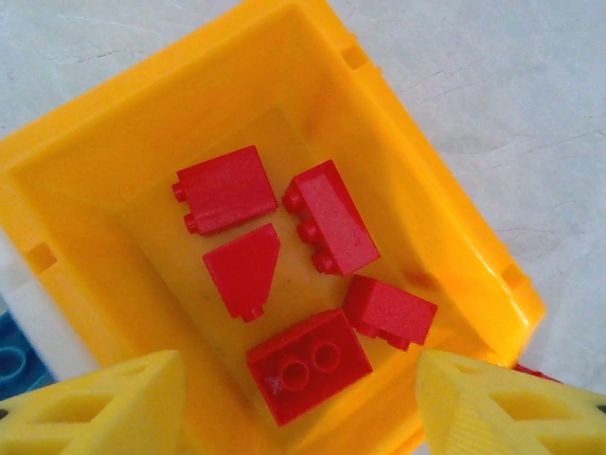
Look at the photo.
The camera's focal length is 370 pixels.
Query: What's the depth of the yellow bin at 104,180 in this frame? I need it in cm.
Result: 14.1 centimeters
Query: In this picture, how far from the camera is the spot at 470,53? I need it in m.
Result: 0.209 meters
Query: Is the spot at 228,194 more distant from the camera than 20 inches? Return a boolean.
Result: false
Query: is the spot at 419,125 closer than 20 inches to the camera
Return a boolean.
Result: true
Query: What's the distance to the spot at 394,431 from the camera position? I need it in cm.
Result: 14.8 centimeters
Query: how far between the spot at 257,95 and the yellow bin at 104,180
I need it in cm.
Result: 7.1 centimeters
